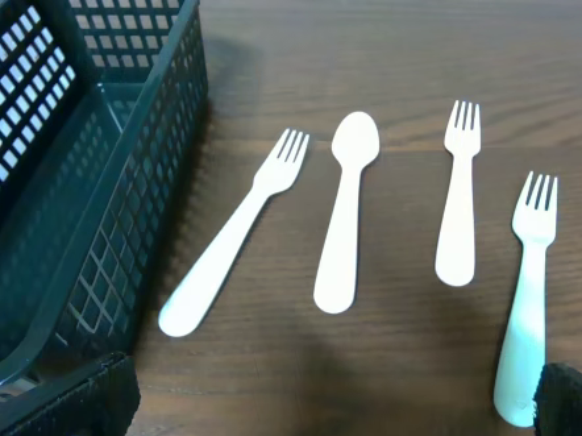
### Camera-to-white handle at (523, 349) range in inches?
about 8.6 in

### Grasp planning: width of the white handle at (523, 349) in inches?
about 0.8 in

